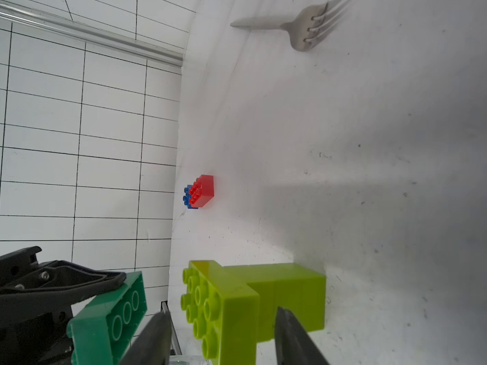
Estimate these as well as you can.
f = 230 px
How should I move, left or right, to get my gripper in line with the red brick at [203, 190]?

Left

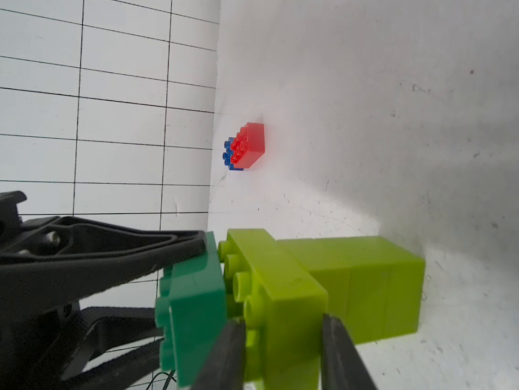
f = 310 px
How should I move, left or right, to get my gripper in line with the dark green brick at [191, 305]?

Left

